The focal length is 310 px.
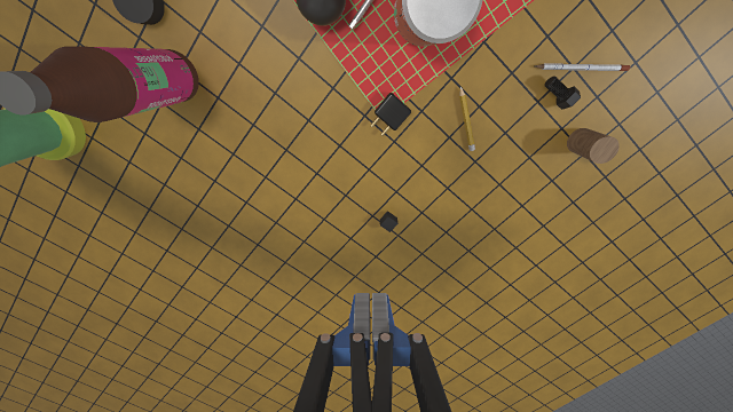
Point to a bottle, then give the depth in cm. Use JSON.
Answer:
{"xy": [101, 82], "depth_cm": 27.1}

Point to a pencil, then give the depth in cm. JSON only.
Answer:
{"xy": [466, 120], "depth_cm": 43.1}

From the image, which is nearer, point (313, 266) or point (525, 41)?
point (525, 41)

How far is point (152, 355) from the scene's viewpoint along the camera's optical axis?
64.7 cm

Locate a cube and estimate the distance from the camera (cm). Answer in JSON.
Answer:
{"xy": [388, 221], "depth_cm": 48.5}

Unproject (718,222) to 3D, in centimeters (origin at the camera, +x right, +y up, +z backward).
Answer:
(56.9, -2.7, -50.6)

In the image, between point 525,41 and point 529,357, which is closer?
point 525,41

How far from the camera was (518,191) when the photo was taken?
1.589 ft

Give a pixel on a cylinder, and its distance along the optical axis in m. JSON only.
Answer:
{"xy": [592, 145], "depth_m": 0.400}

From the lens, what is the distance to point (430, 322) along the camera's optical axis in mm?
603

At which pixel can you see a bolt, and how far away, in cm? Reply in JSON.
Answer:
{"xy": [562, 93], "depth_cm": 40.5}

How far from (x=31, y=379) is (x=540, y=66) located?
1.136 meters

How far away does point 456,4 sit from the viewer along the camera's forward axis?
28.5 centimetres

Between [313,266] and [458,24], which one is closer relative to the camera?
[458,24]

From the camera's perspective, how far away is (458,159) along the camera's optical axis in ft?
1.518

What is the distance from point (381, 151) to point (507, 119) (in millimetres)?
181

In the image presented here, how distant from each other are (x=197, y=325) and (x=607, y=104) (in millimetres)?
777

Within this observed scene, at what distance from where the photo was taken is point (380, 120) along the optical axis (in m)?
0.439

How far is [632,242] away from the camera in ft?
1.715

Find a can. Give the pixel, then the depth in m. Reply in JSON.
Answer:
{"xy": [434, 20], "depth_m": 0.290}

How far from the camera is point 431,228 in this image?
51.3 cm

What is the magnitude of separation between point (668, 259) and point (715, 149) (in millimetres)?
193

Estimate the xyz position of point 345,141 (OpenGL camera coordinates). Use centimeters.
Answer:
(-3.1, 9.3, -45.2)
